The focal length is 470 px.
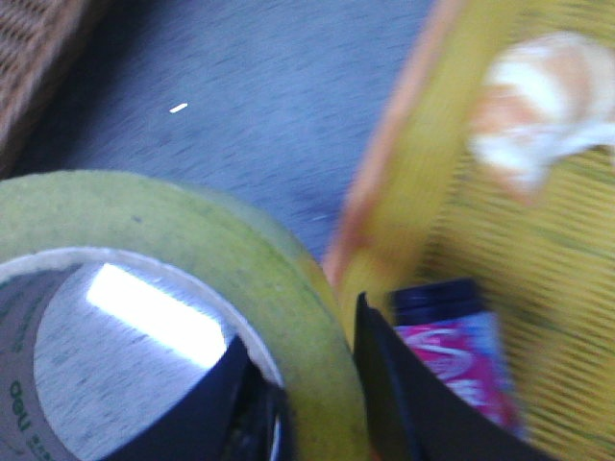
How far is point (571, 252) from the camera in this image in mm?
271

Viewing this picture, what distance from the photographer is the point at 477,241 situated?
272 mm

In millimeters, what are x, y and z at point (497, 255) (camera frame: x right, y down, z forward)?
(110, 21, 271)

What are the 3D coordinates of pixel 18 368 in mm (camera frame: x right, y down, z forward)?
(-76, 40, 127)

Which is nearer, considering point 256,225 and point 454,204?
point 256,225

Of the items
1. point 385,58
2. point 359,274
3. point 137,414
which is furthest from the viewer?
point 385,58

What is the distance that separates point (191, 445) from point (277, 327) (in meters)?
0.028

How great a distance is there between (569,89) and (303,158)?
0.146 metres

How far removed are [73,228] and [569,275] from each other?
267mm

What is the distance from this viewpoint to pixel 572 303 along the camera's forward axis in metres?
0.267

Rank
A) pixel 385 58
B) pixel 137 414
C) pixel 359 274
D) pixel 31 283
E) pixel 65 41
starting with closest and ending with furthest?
pixel 31 283 < pixel 359 274 < pixel 65 41 < pixel 137 414 < pixel 385 58

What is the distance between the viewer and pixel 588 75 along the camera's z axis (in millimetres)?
230

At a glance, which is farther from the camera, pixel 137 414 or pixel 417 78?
pixel 137 414

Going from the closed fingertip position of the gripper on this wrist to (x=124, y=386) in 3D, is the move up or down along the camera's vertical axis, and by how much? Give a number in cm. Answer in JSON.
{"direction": "down", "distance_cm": 6.6}

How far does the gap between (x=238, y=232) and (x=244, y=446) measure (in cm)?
3.6

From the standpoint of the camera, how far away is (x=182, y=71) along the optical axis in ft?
1.012

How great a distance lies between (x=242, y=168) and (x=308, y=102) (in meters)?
0.060

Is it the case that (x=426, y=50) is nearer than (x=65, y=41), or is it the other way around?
(x=426, y=50)

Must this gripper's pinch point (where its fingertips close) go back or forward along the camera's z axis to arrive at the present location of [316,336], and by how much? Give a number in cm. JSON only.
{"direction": "back", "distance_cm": 2.7}

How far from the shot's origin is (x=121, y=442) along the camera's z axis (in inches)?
10.83

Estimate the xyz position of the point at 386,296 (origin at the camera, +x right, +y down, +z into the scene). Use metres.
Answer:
(0.043, 0.040, 0.249)

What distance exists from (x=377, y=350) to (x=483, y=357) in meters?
0.150

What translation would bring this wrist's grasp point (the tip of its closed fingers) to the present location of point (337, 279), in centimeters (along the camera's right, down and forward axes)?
(1.3, -0.3, 10.5)

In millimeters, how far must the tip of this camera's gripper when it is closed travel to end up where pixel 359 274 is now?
118

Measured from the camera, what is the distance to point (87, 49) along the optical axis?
0.314 metres

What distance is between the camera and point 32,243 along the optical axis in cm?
8.5

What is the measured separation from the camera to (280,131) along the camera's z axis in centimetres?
29.9
